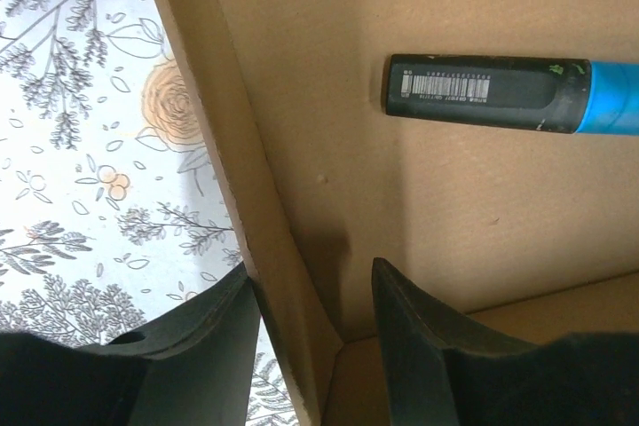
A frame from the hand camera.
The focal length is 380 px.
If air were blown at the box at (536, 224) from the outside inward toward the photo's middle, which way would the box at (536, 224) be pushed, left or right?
left

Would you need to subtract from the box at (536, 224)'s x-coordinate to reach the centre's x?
yes

